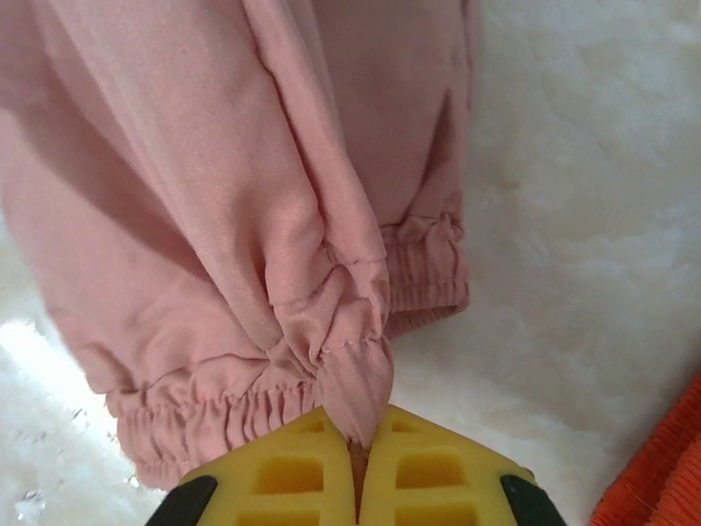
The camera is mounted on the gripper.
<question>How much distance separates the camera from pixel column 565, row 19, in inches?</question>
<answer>Close to 8.9 inches.</answer>
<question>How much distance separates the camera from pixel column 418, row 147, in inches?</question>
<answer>Close to 7.5 inches.</answer>
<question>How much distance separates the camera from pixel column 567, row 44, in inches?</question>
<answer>Close to 8.9 inches.</answer>
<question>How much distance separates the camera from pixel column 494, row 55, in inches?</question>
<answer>Close to 8.8 inches.</answer>
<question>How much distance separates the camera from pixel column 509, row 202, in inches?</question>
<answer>Close to 8.4 inches.</answer>
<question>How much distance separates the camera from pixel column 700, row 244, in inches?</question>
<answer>Close to 8.4 inches.</answer>
